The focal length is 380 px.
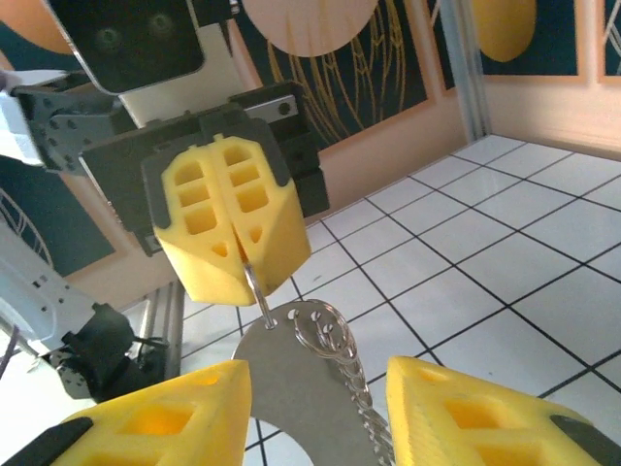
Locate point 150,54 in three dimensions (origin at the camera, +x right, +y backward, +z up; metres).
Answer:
(-0.058, -0.139, 0.067)

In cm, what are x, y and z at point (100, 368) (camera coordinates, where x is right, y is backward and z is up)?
(-23.9, -43.3, -15.0)

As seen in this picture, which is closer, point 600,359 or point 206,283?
point 206,283

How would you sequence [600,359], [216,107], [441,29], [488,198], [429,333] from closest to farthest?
[216,107], [600,359], [429,333], [488,198], [441,29]

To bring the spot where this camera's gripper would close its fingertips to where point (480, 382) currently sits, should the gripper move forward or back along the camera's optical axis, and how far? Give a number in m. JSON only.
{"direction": "back", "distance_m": 0.018}

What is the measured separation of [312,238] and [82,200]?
425mm

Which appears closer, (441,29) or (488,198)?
(488,198)

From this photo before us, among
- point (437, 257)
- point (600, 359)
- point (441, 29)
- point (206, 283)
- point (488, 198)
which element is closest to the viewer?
point (206, 283)

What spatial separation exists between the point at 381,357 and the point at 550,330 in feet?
0.560

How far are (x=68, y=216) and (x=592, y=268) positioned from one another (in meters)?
0.805

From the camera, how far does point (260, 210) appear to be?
0.130 meters

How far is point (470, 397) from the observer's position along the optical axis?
7.0 cm

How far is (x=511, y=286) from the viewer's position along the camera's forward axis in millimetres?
438

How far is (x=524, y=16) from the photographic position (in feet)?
2.026

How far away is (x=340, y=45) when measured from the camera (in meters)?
0.712

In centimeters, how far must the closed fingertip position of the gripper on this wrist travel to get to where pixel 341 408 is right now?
6.4

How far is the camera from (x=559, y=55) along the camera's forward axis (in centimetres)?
59.3

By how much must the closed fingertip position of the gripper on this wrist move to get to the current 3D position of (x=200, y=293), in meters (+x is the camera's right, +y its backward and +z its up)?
(-0.041, -0.043, 0.014)

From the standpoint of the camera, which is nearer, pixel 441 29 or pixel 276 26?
pixel 276 26

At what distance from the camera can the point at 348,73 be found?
0.735 meters

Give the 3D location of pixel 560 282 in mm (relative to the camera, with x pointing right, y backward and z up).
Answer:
(274, -417, -49)

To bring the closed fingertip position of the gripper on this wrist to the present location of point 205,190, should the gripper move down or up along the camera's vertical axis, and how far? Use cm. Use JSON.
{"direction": "up", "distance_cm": 5.1}

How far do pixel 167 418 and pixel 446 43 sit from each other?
86.1 cm

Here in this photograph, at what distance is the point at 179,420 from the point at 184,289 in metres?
0.716

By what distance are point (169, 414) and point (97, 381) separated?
0.438 metres

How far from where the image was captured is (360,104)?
762 mm

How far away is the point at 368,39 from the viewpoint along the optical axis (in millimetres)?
721
